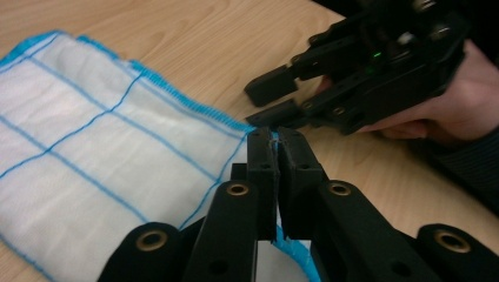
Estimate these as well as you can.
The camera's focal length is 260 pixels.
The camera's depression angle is 52 deg.
